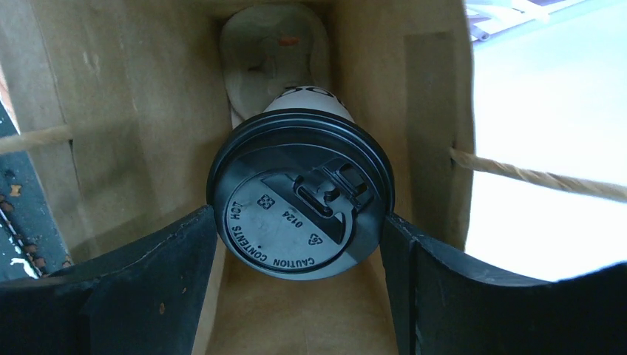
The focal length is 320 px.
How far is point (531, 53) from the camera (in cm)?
56.8
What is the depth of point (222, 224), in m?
0.143
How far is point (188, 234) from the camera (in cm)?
11.2
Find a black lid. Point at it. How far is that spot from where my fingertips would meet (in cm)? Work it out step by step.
Where the fingertips would meet: pixel (297, 214), depth ≈ 14.9 cm
Black lid: pixel (301, 181), depth ≈ 13.2 cm
Forward = object depth - fingertip depth = 13.2 - 14.9 = -1.7 cm
Right of the fingertips ≈ 0.2 cm
Down from the fingertips ≈ -1.6 cm
Distance = sqrt(forward^2 + right^2 + down^2) = sqrt((-1.7)^2 + 0.2^2 + (-1.6)^2) = 2.3 cm
